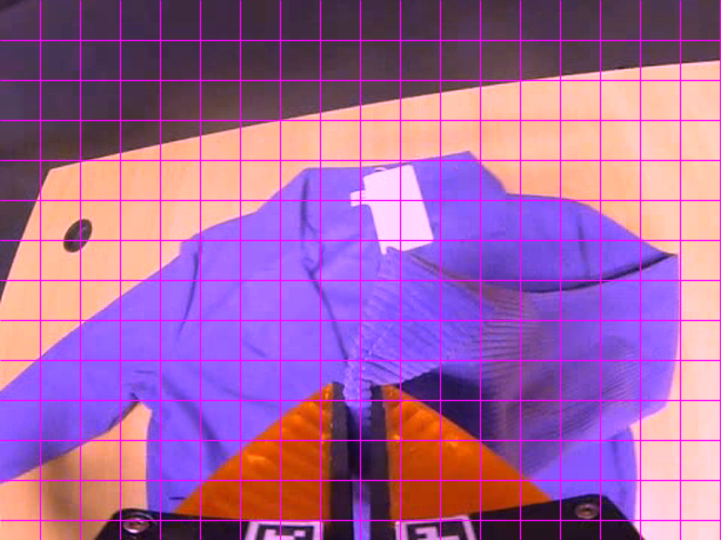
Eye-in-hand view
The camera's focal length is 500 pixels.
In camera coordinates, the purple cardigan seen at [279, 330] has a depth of 17 in.
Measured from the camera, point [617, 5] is 13 in away.
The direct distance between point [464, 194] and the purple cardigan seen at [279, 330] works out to 9 in.
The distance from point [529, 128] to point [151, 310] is 18 in.
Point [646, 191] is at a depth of 16 in.
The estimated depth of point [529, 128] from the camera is 19 in.
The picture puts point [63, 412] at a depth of 18 in.
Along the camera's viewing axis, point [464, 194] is 18 in out.
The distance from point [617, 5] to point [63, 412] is 29 in.
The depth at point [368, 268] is 18 in.
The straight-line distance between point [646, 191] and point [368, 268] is 11 in.
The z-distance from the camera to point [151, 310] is 19 in.
